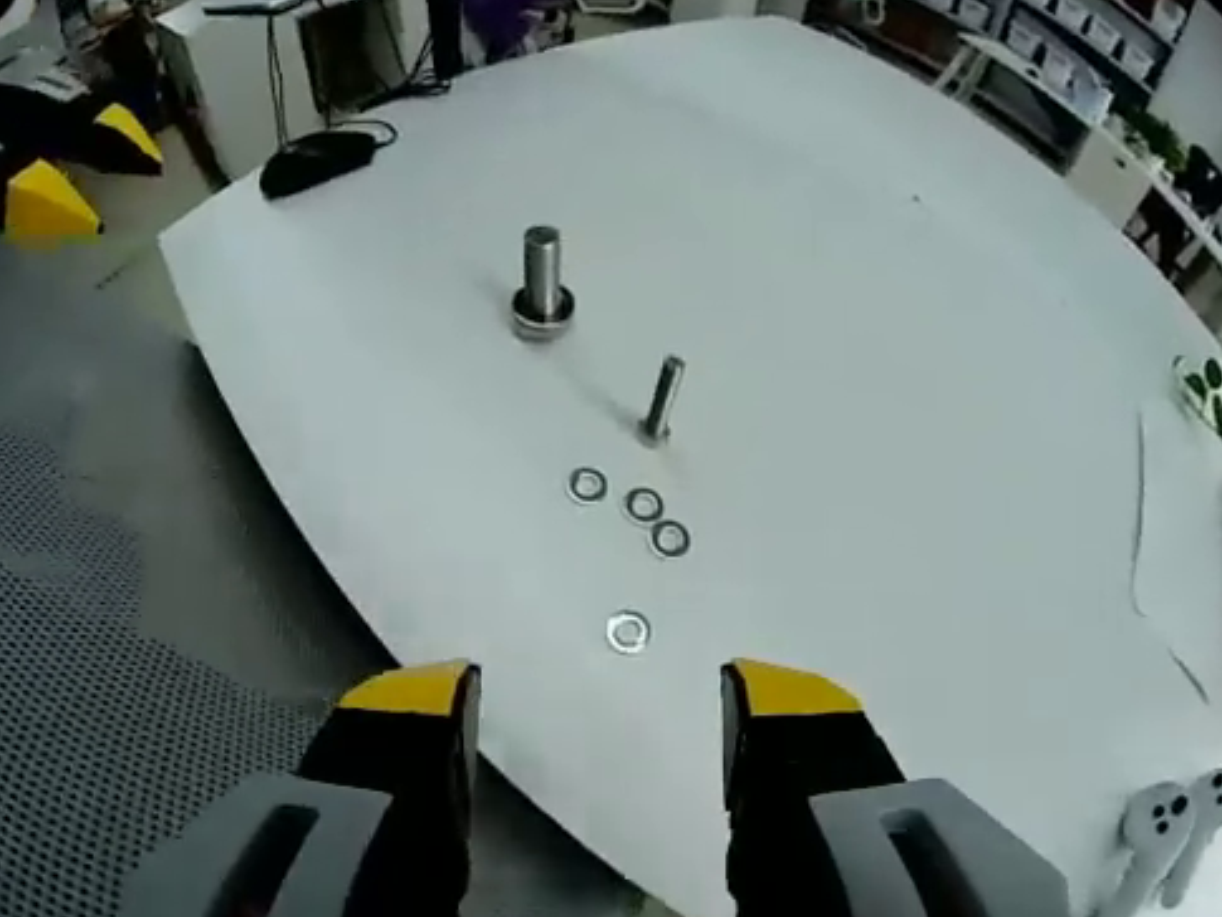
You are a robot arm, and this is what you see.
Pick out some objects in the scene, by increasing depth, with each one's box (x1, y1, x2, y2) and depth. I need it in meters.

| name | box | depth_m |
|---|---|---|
| metal washer | [605, 610, 650, 655] | 0.220 |
| metal washer | [650, 519, 690, 559] | 0.242 |
| metal washer | [622, 486, 665, 527] | 0.252 |
| metal washer | [567, 466, 610, 504] | 0.256 |
| small metal bolt | [637, 355, 685, 446] | 0.264 |
| black computer mouse | [260, 128, 378, 199] | 0.380 |

